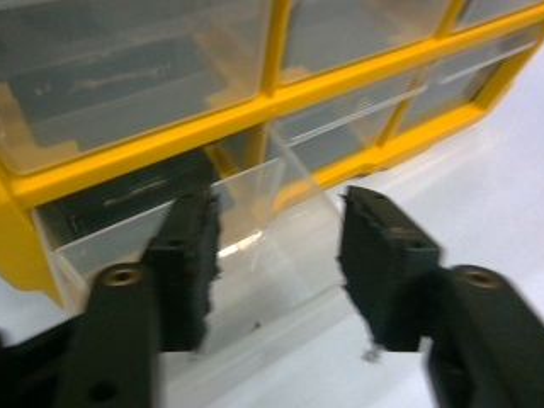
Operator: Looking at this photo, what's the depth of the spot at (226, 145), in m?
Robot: Approx. 0.252 m.
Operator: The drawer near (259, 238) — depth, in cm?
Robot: Approx. 26.5 cm.
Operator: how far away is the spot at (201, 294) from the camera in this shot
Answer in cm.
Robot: Approx. 8.5 cm.
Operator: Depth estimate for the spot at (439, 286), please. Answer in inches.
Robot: Approx. 3.0 in.
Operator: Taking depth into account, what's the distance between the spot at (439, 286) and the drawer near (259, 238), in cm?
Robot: Approx. 19.3 cm.
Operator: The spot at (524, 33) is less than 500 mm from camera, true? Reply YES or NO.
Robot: YES.
